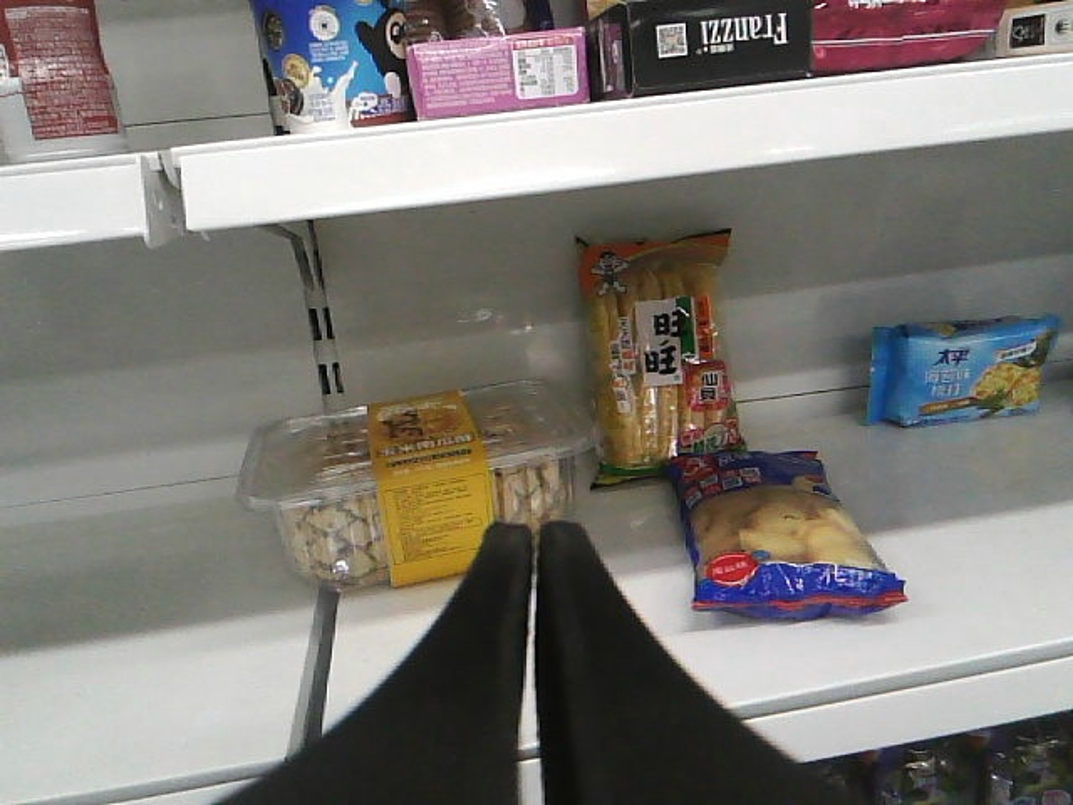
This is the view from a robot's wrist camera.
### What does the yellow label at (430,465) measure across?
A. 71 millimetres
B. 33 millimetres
A. 71 millimetres

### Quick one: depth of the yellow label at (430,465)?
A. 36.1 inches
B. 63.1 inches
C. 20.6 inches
C. 20.6 inches

